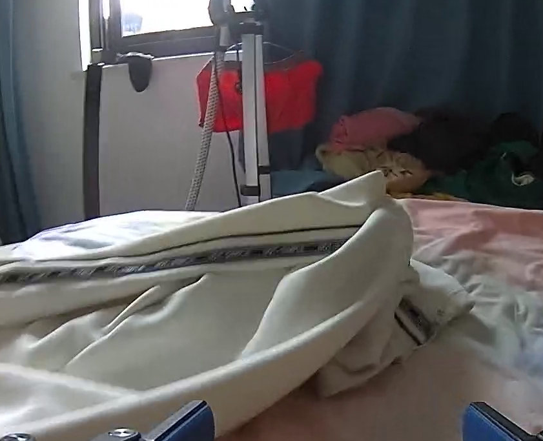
- point <432, 360>–the steamer stand at pixel <247, 102> distance (meters): 0.98
- the steamer stand at pixel <247, 102> z-depth (meters): 1.27
- measured depth of point <432, 360> (meters): 0.43
- estimated depth of point <538, 35> (meters): 1.58
- point <488, 51> → point <538, 35> length (meters): 0.23
- sensor-to-point <403, 15> distance (meters): 1.62
